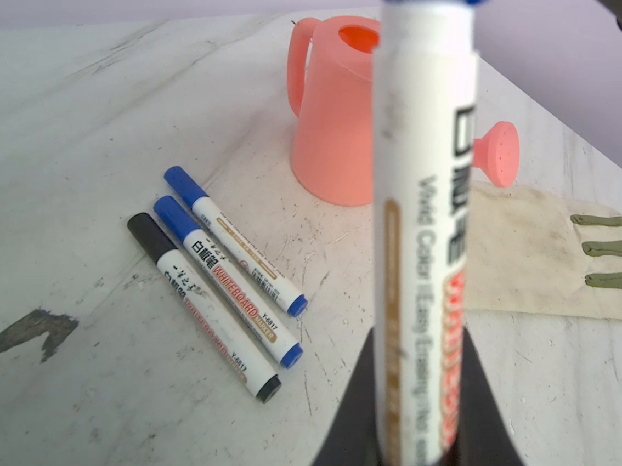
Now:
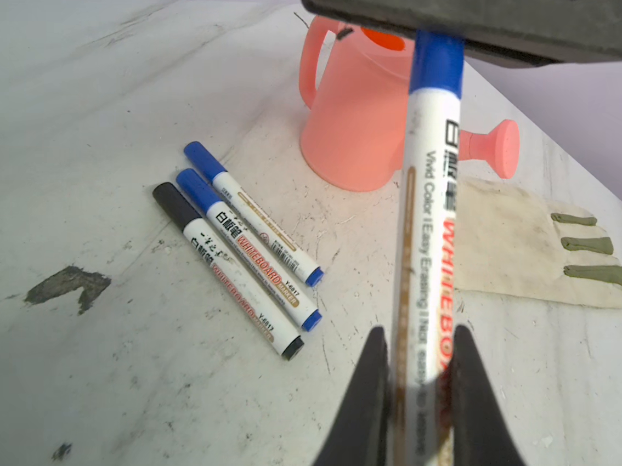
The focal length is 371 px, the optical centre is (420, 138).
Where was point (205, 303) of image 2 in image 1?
[178, 341]
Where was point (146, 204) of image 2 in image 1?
[121, 237]
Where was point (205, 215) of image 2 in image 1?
[181, 245]
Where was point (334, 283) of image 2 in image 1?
[321, 311]
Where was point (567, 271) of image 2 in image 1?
[589, 280]
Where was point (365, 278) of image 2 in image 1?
[356, 302]
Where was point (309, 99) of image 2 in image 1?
[297, 111]
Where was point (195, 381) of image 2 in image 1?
[161, 430]
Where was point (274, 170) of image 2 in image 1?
[261, 189]
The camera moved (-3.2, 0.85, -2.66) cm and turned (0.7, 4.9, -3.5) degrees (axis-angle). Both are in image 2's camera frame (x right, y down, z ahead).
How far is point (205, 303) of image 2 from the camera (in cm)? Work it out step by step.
Same point in image 1: (178, 341)
Lens distortion: small, but non-square pixels can throw off triangulation
Depth by eye ≈ 22.3 cm
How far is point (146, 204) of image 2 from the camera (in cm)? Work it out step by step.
Same point in image 1: (121, 237)
Lens distortion: small
With the camera's turn undone = (121, 237) rotated by (-0.7, -4.9, 3.5) degrees = (57, 229)
Parallax in x = 57 - 146 = -89 px
Pixels from centre = 57 - 420 = -363 px
Depth = (focal length * move right - pixels from centre * move ahead) / parallax = (371 * (-3.2) - (-363) * (-2.66)) / (-89) = (-1187.2 - 965.58) / (-89) = -2152.78 / (-89) = 24.2 cm
